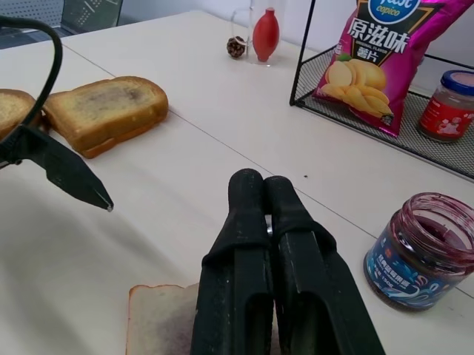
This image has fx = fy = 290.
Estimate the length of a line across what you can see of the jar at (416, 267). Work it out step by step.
True size ≈ 9.3 cm
Edges: (391, 305), (461, 202)
Size in the image = sqrt((461 - 391)^2 + (305 - 202)^2) = 125 px
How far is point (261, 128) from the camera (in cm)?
39.3
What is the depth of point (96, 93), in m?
0.36
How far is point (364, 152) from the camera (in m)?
0.37
